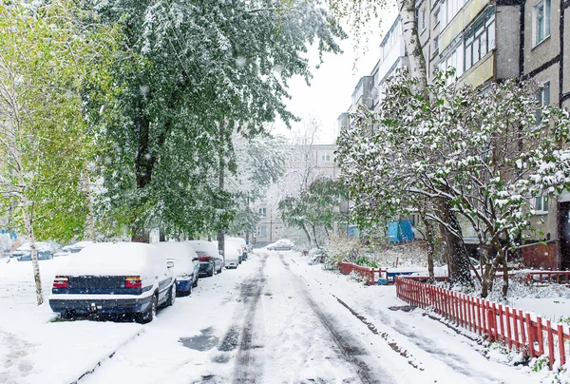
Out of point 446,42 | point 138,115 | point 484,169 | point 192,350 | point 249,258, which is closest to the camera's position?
point 192,350

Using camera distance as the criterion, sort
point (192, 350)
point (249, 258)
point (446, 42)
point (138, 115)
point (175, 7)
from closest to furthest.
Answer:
1. point (192, 350)
2. point (175, 7)
3. point (138, 115)
4. point (446, 42)
5. point (249, 258)

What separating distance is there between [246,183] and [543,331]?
35.0 metres

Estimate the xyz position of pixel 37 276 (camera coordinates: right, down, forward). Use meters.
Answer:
(-6.64, 2.26, 13.50)

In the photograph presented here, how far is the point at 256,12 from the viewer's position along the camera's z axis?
57.2ft

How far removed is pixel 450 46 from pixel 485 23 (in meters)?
3.71

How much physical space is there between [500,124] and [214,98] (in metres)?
9.85

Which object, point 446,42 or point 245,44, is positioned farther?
point 446,42

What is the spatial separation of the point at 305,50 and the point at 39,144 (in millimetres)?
10076

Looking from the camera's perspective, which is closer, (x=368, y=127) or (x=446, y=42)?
(x=368, y=127)

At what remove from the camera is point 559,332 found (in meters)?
6.64

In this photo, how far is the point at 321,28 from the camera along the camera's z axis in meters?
17.3

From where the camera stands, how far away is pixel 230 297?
16.4 meters

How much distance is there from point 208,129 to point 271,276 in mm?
10742

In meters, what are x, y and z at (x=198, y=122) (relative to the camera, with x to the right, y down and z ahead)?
(-3.07, -2.47, 17.77)

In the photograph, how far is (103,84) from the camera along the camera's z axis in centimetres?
1390

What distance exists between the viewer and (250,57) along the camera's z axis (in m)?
17.6

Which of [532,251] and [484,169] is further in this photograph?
[532,251]

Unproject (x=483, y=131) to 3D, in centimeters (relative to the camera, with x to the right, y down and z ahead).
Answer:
(381, -116, 967)

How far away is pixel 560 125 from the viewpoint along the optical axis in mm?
9891

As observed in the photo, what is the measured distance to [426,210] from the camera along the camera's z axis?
13.2m

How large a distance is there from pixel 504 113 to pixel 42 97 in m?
11.6

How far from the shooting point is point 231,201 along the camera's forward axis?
20562 millimetres
